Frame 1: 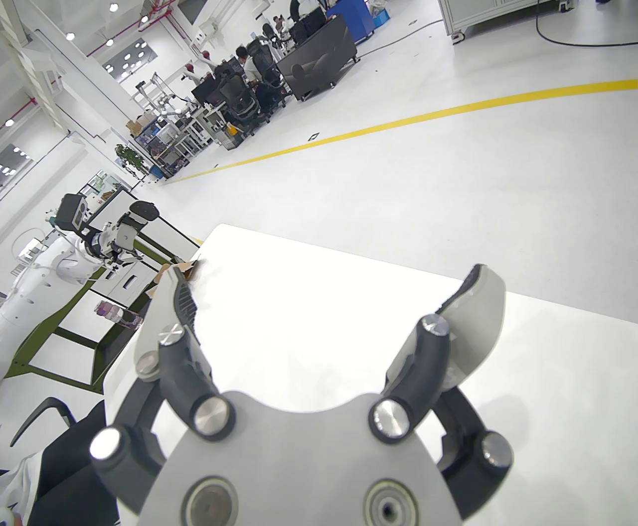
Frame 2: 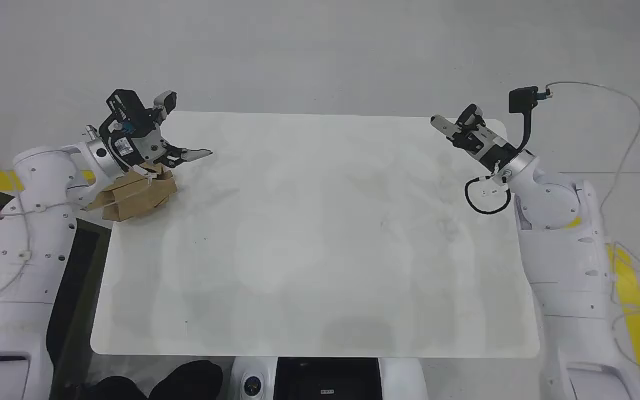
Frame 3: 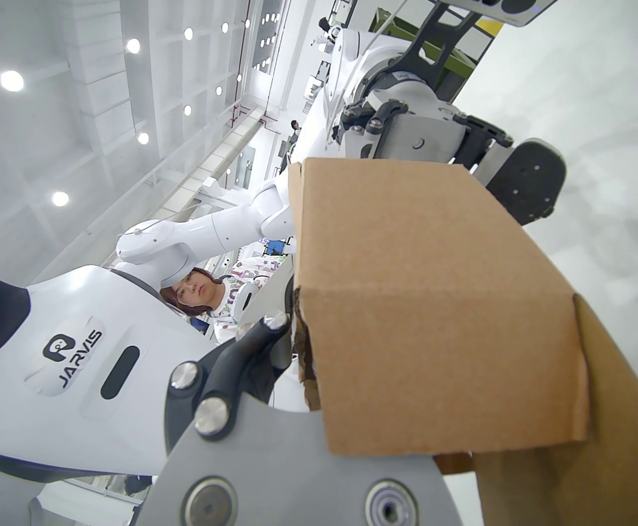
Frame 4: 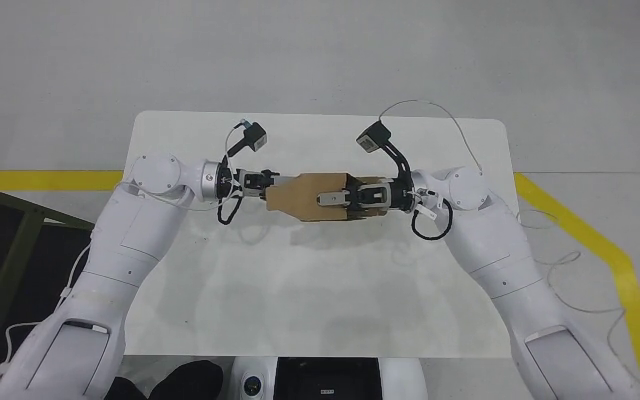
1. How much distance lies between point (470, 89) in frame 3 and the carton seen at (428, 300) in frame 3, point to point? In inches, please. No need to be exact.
Around 20 inches, point to point.
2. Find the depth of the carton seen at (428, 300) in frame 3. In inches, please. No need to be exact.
Roughly 2 inches.
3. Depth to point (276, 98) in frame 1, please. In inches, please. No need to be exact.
I'd say 134 inches.
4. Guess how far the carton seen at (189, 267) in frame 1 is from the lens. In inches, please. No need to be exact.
About 27 inches from the camera.
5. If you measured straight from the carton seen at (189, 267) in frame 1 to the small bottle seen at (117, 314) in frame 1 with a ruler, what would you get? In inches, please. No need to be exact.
roughly 20 inches
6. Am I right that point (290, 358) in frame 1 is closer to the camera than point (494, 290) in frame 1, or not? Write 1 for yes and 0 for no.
0
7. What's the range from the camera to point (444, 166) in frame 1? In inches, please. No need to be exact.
Point (444, 166) in frame 1 sits about 50 inches away.
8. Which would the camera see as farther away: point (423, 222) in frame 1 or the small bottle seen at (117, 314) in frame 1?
Point (423, 222) in frame 1 is farther.
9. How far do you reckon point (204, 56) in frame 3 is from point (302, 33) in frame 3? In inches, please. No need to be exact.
Somewhere around 77 inches.
